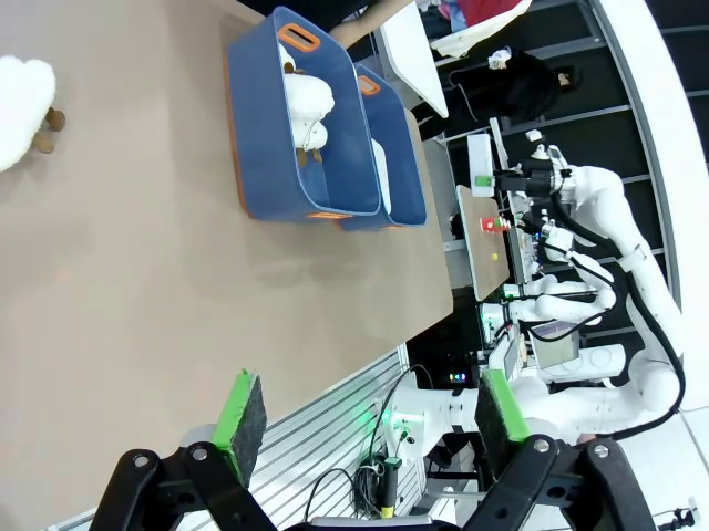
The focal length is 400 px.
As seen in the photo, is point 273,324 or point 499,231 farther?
point 499,231

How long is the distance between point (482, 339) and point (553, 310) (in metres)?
0.40

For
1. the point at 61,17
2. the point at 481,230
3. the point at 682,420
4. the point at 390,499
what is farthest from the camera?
the point at 682,420

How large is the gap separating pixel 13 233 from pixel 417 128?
107.2 cm

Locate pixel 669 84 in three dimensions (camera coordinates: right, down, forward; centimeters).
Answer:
(367.3, -217.8, 325.0)

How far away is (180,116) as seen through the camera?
0.39 m

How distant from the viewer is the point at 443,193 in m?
4.61

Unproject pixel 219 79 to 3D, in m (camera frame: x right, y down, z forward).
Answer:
(-0.171, -0.246, 0.453)

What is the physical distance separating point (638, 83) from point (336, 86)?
4827 millimetres

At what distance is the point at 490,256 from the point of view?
2347 mm

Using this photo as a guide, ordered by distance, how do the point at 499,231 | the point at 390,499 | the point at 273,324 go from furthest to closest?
the point at 499,231 > the point at 390,499 > the point at 273,324

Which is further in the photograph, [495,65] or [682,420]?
[682,420]

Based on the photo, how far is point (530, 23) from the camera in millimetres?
4309

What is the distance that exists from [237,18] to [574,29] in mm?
5390

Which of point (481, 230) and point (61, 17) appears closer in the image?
point (61, 17)

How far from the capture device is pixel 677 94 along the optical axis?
10.531ft

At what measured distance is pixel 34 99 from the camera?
0.713 feet

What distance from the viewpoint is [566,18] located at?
400.1 centimetres

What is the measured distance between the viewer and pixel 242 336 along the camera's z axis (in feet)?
1.43

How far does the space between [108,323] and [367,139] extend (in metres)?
0.44

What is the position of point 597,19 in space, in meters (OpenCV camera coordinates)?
(3.148, -3.262, 3.761)

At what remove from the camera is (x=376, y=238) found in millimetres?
758

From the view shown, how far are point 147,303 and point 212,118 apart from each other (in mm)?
234
